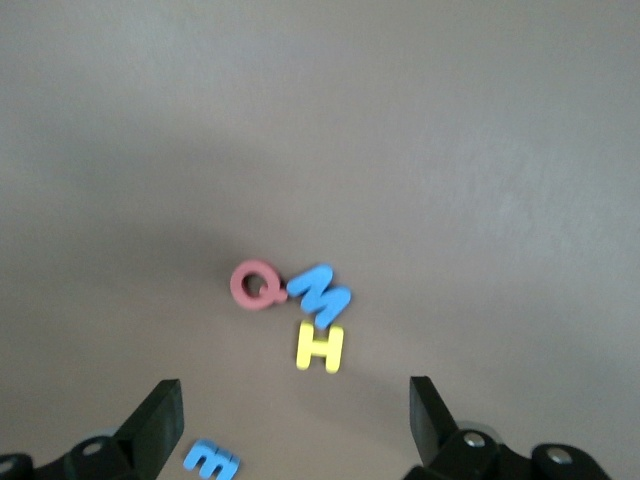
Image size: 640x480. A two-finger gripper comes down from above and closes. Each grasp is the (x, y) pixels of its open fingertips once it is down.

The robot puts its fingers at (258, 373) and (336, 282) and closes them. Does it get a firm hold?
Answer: No

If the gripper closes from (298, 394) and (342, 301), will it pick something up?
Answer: No

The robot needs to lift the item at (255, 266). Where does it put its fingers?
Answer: [[282, 361], [292, 252]]

